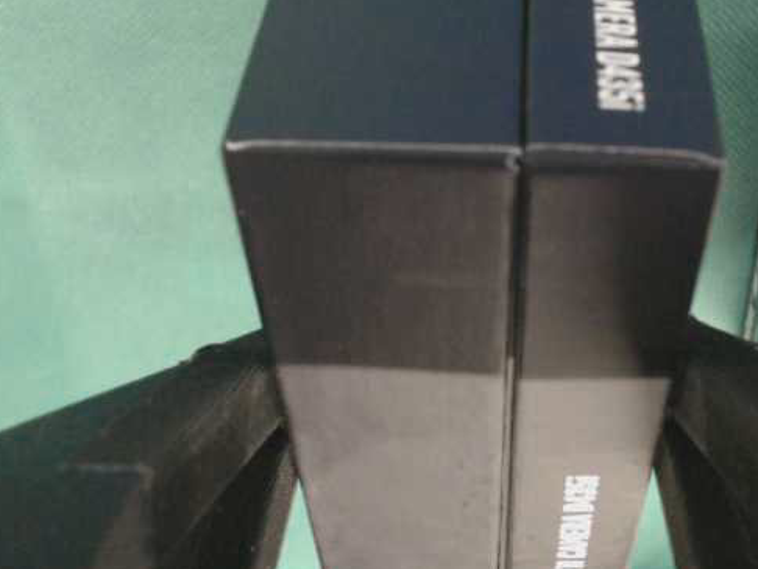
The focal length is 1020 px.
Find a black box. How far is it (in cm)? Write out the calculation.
Position in the image: (474, 293)
Edges: (253, 278), (696, 278)
Apparent size = 696 - 253 = 443 px
True size: about 4.6 cm
Distance = focal length * true size / apparent size = 1020 * 4.6 / 443 = 10.6 cm
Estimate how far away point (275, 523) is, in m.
0.137
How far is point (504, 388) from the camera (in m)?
0.118
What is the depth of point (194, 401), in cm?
11.0
